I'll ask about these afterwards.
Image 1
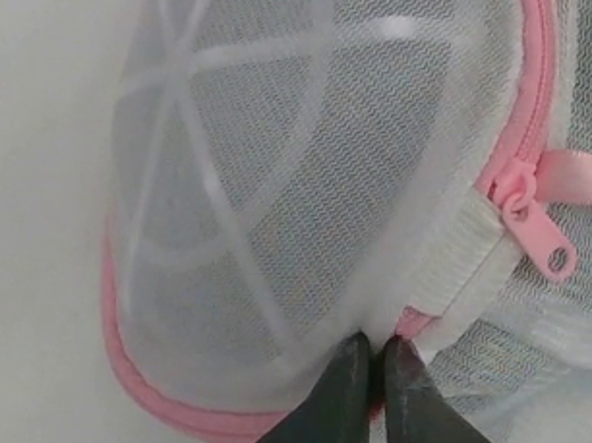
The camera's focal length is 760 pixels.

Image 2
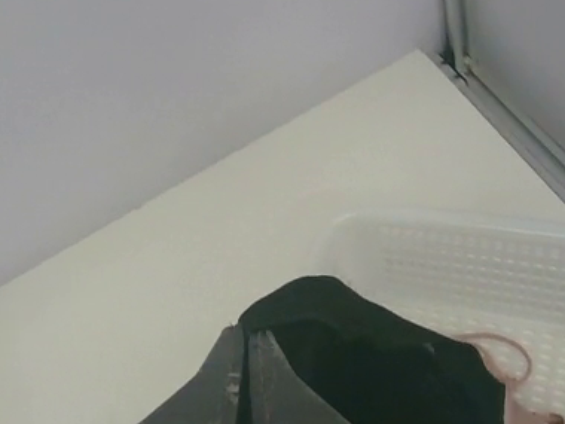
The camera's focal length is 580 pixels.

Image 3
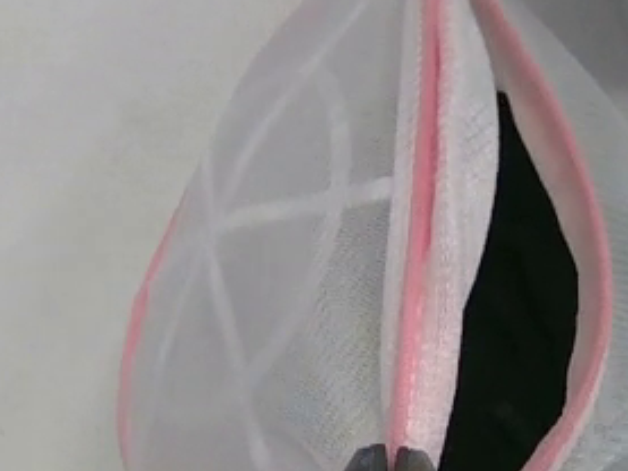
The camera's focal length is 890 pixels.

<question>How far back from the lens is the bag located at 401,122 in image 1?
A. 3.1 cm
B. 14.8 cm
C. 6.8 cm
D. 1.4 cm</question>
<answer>B</answer>
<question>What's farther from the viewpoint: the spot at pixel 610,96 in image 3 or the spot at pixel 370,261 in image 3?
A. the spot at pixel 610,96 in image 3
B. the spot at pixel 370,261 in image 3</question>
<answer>A</answer>
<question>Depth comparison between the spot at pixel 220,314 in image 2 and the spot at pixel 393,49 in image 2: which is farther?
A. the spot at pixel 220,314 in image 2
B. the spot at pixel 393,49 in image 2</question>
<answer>B</answer>
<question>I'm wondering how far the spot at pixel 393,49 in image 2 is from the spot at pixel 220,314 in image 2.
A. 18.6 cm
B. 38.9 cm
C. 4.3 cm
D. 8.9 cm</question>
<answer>B</answer>
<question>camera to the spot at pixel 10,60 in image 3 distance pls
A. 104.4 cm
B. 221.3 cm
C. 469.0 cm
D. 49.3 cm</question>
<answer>D</answer>
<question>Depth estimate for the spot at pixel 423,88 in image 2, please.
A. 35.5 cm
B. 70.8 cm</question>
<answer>B</answer>
